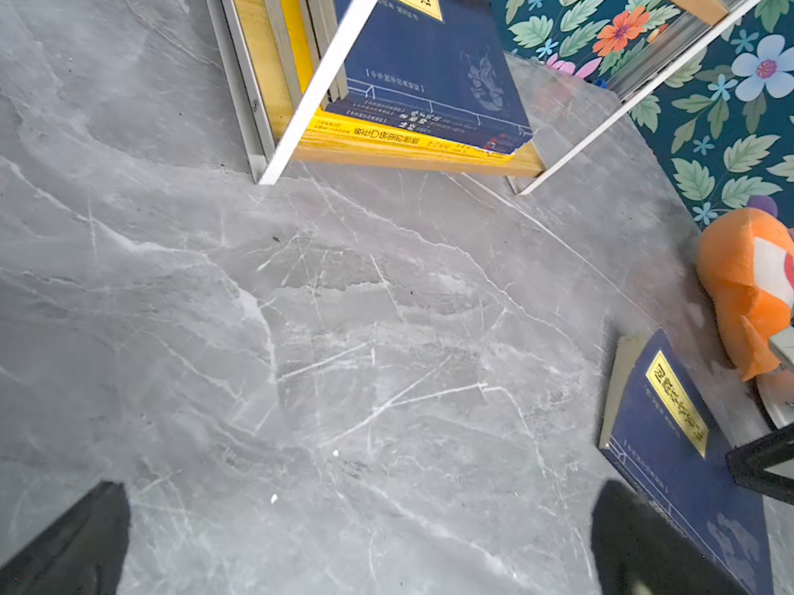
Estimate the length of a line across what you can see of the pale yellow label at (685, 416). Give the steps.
True size ≈ 8.7 cm
Edge pixels: (652, 361), (706, 450)
Apparent size = √((706 - 652)² + (450 - 361)²) = 104 px
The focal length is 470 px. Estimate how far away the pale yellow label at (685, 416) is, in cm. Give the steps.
Depth = focal length · true size / apparent size = 470 · 8.7 / 104 = 39.3 cm
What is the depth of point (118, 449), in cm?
20.4
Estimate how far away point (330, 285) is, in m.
0.305
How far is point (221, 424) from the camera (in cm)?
23.1
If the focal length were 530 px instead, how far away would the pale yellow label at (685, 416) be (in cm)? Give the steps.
Depth = focal length · true size / apparent size = 530 · 8.7 / 104 = 44.3 cm
